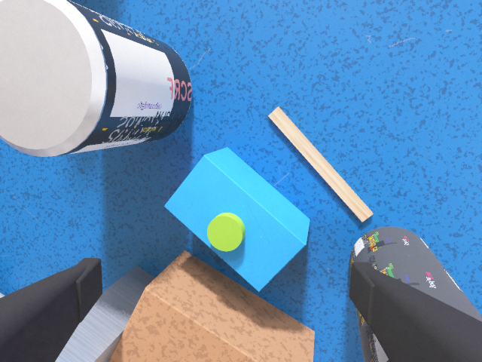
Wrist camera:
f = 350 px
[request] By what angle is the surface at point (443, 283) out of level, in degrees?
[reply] 90 deg
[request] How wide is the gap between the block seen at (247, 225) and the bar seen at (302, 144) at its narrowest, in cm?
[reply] 2.7 centimetres
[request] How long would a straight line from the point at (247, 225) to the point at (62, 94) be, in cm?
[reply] 11.8 centimetres
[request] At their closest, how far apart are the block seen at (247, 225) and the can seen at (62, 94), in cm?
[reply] 3.6 centimetres
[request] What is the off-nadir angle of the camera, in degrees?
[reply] 17 deg
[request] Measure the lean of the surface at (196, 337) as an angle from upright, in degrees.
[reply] 90 deg
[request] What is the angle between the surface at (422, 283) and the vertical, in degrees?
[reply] 0 deg
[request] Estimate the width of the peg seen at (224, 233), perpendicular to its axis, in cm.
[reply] 2.1 centimetres
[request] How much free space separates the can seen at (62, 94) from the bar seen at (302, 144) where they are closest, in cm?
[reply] 5.7 centimetres
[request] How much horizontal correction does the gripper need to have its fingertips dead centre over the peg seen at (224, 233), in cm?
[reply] 2.0 centimetres
